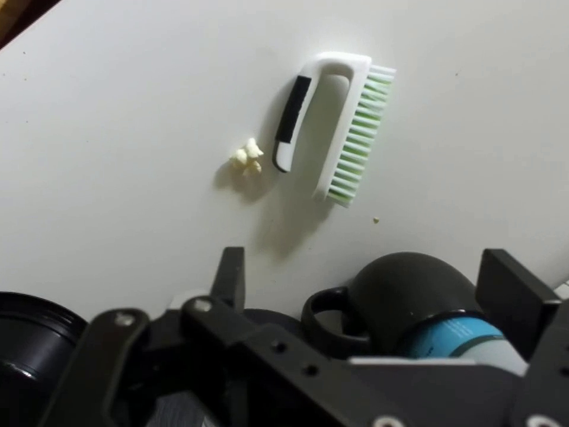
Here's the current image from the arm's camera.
Q: what is distance of the point at 393,351 to the camera
Tell me briefly.
A: About 266 mm.
Q: Depth of the point at 185,61 from the viewer? Tell me briefly.
A: Depth: 304 mm.
Q: How much distance separates the camera from the point at 141,153? Tell me briefly.
A: About 317 mm from the camera.
Q: What distance is the point at 124,216 from the camera at? Tell me briefly.
A: I'd say 328 mm.
Q: Please verify whether the lens is less than 710 mm from the point at 106,245.
A: Yes
Q: Tell me how far it is between the point at 106,245 and the point at 105,213. Tell me briefly.
A: Just about 25 mm.
Q: How far away from the viewer does the point at 105,213 sit? Tell me briefly.
A: Maybe 326 mm.
Q: What's the distance to the point at 175,86 from the camera position? Tell me briefly.
A: The camera is 308 mm from the point at 175,86.
